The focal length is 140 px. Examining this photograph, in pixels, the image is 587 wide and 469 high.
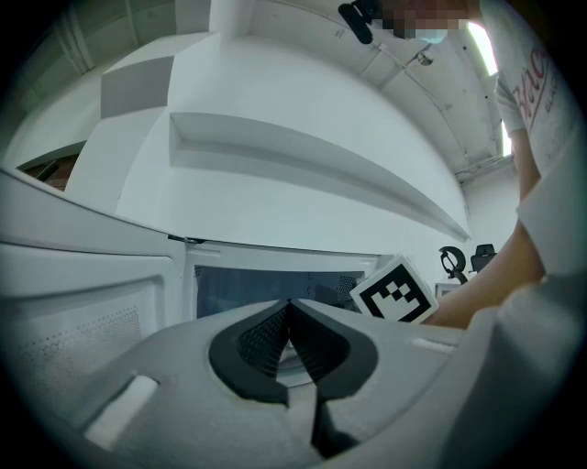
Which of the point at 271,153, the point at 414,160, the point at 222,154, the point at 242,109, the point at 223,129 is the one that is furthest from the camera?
the point at 414,160

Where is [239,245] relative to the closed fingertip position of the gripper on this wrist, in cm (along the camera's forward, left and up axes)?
(6.8, 7.8, 3.5)

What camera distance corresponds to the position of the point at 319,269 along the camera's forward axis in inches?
8.43

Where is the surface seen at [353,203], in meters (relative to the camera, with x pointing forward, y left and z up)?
(0.729, -0.343, 0.159)

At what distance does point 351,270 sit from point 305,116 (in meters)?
0.653

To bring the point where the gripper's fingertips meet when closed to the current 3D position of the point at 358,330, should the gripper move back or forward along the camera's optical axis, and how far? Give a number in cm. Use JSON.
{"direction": "back", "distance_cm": 5.0}

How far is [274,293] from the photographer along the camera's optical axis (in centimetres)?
45.0

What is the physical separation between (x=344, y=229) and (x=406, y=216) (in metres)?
0.699

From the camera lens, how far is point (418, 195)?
835 mm

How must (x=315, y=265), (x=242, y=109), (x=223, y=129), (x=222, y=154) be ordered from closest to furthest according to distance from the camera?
(x=315, y=265) < (x=242, y=109) < (x=223, y=129) < (x=222, y=154)

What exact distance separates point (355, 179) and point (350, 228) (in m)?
0.315

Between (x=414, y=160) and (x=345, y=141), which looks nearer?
(x=345, y=141)

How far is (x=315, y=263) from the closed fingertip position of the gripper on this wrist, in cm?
10.7

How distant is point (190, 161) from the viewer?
1.586ft

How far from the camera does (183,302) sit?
0.136m

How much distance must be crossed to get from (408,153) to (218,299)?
5.008ft

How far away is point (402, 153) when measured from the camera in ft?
2.576

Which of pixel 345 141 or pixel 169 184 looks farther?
pixel 345 141

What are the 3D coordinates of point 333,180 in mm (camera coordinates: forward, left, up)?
(705, -222, 278)

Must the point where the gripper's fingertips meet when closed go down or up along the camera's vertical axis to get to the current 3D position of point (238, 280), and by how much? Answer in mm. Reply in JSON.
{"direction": "down", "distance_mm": 106}

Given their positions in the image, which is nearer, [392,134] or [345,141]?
[345,141]

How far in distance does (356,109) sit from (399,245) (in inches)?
38.72

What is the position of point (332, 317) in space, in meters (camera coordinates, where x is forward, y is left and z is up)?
(0.076, -0.025, -0.053)

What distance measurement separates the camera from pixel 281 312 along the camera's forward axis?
3.64 inches

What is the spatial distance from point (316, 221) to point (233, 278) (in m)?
0.426

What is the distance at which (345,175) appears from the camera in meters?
0.742

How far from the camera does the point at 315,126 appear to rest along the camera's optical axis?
1.703ft
